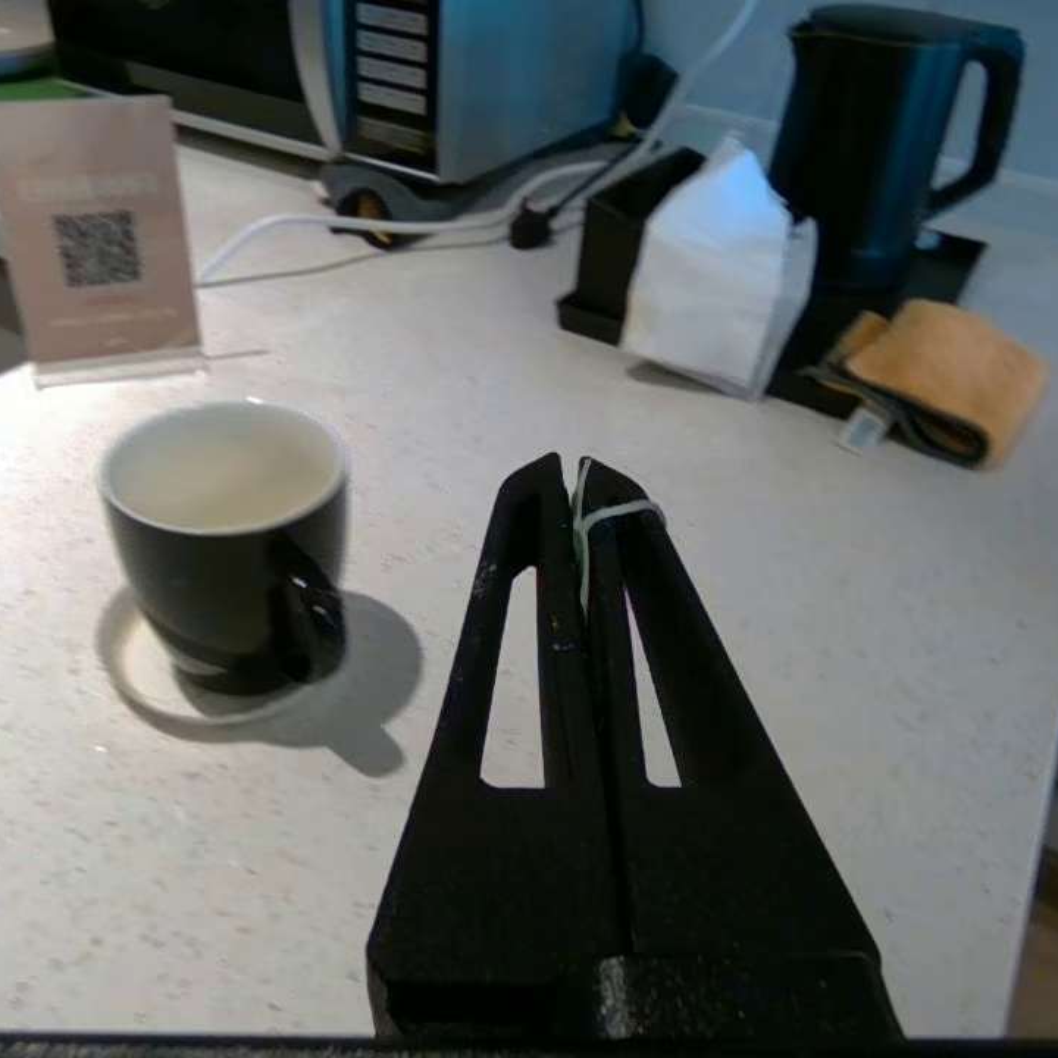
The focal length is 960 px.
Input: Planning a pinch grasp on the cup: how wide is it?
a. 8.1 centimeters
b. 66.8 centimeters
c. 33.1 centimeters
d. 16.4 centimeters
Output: a
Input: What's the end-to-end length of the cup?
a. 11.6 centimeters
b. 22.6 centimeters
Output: a
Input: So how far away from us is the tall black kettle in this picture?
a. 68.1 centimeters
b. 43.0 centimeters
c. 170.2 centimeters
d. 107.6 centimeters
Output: a
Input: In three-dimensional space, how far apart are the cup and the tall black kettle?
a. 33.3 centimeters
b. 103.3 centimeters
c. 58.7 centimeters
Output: c
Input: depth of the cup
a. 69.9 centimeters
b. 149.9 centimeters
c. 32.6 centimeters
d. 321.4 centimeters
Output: c
